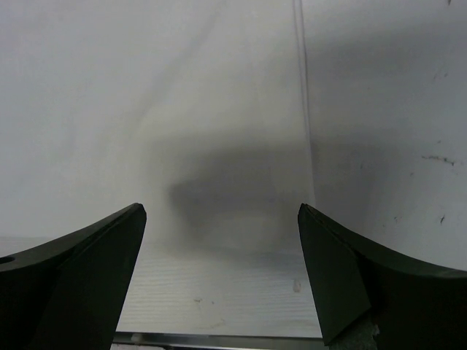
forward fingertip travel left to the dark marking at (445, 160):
0.4 inches
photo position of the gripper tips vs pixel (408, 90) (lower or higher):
Lower
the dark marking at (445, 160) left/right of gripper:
Right
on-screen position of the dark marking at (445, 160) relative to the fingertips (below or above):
Above
